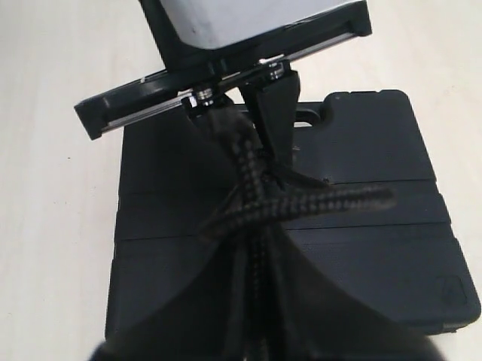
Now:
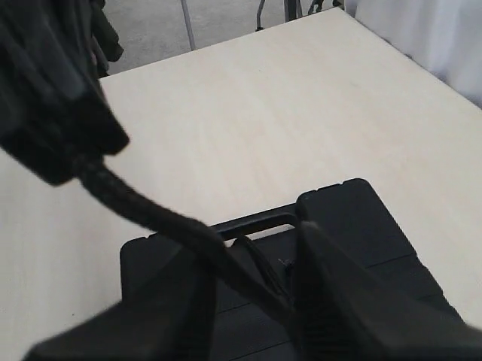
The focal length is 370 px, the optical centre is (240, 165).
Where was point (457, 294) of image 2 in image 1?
[458, 230]
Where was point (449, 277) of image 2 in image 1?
[455, 213]
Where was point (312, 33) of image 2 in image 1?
out of view
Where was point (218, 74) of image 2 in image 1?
out of view
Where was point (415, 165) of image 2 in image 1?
[459, 94]
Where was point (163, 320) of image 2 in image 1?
on the gripper
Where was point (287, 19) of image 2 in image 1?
out of view
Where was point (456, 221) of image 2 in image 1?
[481, 161]
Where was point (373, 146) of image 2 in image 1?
[422, 63]
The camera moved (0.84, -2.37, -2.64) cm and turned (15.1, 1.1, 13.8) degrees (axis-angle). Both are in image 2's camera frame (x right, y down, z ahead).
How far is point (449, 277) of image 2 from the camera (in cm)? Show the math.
Match in image 1: (455, 213)
Lens distortion: small
Without the rotation = (455, 213) rotated by (-15.1, -1.1, -13.8) degrees = (474, 260)
Disparity in x = 474 − 449 = 25 px
Pixels from centre = 474 − 240 = 234 px
Depth = (focal length × move right − pixels from centre × move ahead) / disparity = (370 × 0.84 − 234 × (-2.64)) / 25 = (310.8 − (-617.76)) / 25 = 928.56 / 25 = 37.1 cm
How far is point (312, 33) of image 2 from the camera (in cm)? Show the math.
Match in image 1: out of view, so can't triangulate
Depth ≈ 72.8 cm
